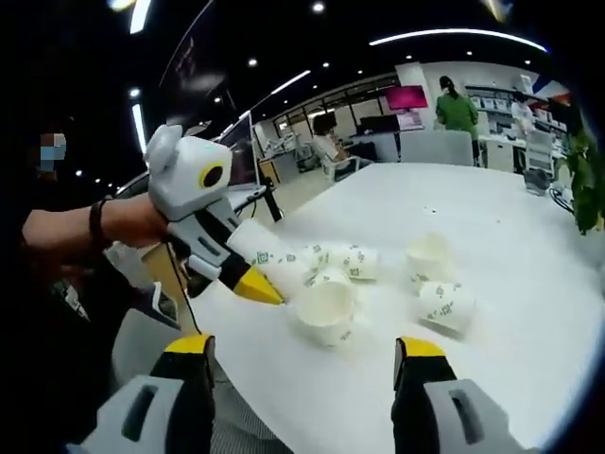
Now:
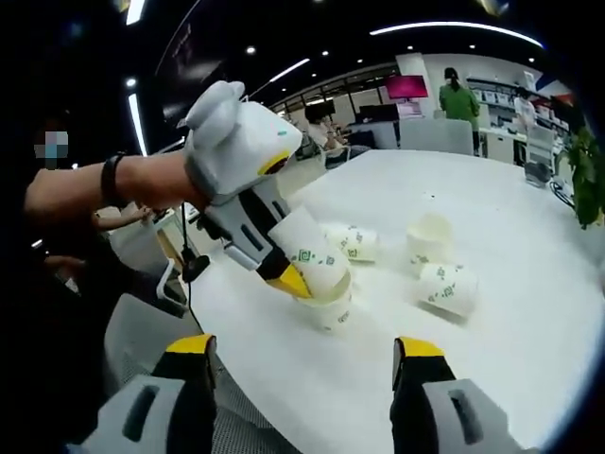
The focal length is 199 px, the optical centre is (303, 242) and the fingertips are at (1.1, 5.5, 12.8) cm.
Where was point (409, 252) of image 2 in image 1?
[410, 270]
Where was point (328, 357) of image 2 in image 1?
[330, 373]
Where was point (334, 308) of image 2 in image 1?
[336, 327]
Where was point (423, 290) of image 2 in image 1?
[422, 308]
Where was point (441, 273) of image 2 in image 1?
[440, 292]
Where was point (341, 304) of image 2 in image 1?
[343, 322]
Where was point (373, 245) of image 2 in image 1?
[375, 263]
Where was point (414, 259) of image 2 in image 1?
[414, 277]
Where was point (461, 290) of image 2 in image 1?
[460, 307]
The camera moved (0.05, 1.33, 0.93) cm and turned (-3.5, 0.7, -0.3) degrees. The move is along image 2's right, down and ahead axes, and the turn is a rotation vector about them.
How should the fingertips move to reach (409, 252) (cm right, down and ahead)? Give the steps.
Same point in image 1: (410, 270)
Lens distortion: too large to triangulate
Depth ≈ 27.5 cm
Right of the camera ≈ 16.4 cm
Down from the camera ≈ 1.6 cm
From the fingertips = (right, down, depth) - fingertips = (16.4, 1.6, 27.5) - (1.1, 5.5, 12.8) = (15.3, -3.9, 14.7) cm
Between the fingers? no
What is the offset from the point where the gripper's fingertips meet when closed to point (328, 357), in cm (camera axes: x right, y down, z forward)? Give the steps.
Same point in image 1: (330, 373)
Lens distortion: too large to triangulate
Depth ≈ 22.4 cm
Right of the camera ≈ 3.2 cm
Down from the camera ≈ 14.9 cm
From the fingertips = (right, down, depth) - fingertips = (3.2, 14.9, 22.4) - (1.1, 5.5, 12.8) = (2.1, 9.4, 9.6) cm
Between the fingers? no
